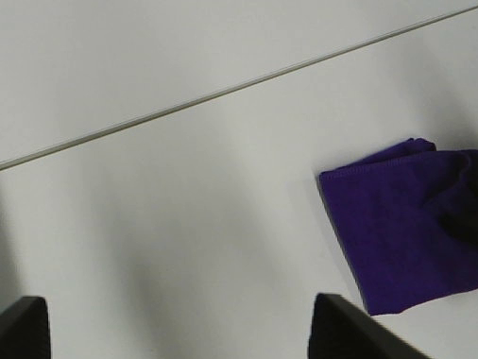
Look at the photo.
Input: For alignment with the cloth at pixel (404,205), would you move the gripper left or right?
Output: Right.
Input: How far must I push the gripper forward so the fingertips line up with the cloth at pixel (404,205)?
Output: 0.271 m.
